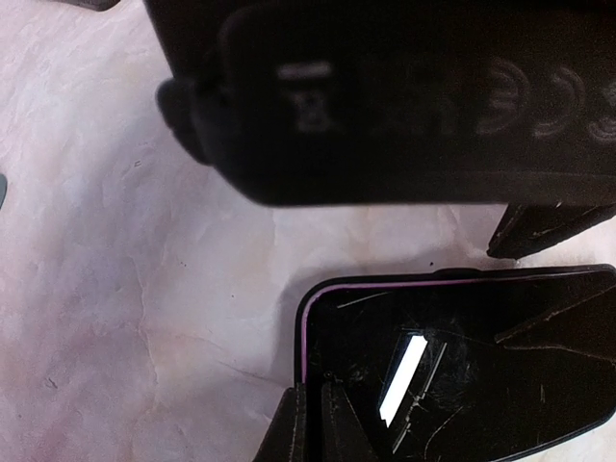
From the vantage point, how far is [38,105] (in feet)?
0.418

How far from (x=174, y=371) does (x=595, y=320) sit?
16.0cm

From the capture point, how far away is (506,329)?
0.099 metres

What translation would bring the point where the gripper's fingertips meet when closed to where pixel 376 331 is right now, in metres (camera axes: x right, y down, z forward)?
(0.020, -0.019, 0.008)

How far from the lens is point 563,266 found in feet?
0.353

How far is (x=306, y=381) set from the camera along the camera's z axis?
0.098 m

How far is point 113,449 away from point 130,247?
0.082m

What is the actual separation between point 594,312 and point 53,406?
224mm

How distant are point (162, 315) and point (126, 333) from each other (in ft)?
0.056

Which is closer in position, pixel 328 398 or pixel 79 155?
pixel 328 398

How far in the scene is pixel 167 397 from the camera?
0.104 metres

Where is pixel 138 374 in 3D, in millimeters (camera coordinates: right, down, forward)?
(-62, 52, 106)

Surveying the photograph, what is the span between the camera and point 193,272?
113 mm

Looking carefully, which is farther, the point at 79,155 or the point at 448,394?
the point at 79,155

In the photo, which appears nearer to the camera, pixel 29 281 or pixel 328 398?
pixel 328 398

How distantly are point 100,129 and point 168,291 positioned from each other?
78 mm

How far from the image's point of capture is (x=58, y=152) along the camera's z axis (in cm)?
12.2

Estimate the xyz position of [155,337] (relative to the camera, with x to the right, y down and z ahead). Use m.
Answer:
(-0.054, 0.037, 0.108)

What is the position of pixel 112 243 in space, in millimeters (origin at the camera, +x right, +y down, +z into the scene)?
(-75, 5, 114)

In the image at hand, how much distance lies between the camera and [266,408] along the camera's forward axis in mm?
104

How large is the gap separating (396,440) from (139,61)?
184 millimetres

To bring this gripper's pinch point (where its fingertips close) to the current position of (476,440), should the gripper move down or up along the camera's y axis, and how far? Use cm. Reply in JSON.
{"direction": "down", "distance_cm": 2.0}

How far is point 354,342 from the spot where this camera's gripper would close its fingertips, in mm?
22

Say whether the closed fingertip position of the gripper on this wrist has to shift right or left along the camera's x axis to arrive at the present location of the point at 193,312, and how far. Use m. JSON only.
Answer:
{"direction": "left", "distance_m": 0.041}

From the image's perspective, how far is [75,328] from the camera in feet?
0.355
